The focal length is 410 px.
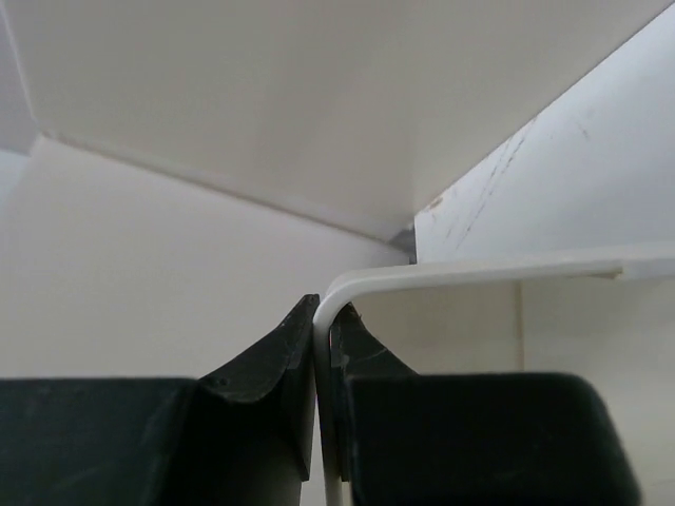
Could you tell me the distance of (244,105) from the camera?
0.48 meters

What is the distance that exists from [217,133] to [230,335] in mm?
270

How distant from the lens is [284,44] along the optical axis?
407 mm

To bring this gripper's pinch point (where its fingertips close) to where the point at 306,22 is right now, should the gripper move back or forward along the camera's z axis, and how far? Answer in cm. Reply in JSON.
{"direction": "forward", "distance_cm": 23.6}

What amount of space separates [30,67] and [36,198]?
0.16 m

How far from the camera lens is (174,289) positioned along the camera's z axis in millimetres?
558

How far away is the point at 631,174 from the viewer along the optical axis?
353mm

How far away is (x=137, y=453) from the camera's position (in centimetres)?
3.0

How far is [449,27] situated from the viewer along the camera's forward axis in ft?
1.26

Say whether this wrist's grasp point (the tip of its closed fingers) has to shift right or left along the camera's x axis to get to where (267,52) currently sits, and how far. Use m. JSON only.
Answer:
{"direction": "left", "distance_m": 0.068}

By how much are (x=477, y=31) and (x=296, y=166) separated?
11.20 inches

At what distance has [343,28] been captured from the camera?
389mm

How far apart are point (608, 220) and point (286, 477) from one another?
1.287 feet

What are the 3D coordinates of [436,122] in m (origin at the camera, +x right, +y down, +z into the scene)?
(0.114, -0.163, 0.491)

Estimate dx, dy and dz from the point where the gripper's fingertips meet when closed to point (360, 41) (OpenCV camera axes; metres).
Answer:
(0.025, -0.228, 0.250)

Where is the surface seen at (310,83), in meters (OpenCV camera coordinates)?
(-0.033, -0.191, 0.448)

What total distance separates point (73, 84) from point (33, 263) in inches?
8.52

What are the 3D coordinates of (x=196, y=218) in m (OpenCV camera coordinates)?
(-0.214, -0.060, 0.613)

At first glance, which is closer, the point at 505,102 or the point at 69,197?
the point at 505,102

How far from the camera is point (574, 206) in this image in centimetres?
40.1

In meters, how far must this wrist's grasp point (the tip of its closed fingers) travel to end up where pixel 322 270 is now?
0.53

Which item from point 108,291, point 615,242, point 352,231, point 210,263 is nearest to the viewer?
point 615,242

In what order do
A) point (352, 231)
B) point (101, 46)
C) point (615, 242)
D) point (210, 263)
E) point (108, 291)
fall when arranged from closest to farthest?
point (615, 242), point (101, 46), point (108, 291), point (210, 263), point (352, 231)

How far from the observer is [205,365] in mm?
538

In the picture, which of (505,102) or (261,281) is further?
(261,281)

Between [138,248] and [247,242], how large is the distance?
15.3 cm

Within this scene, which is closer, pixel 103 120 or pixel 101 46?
pixel 101 46
